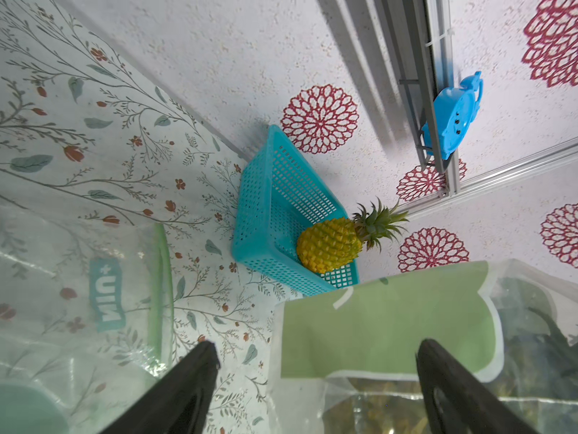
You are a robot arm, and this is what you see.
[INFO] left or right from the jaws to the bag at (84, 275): left
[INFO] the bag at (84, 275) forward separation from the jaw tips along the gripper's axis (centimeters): 11.6
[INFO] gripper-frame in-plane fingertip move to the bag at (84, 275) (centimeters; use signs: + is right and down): [-22.3, 6.1]
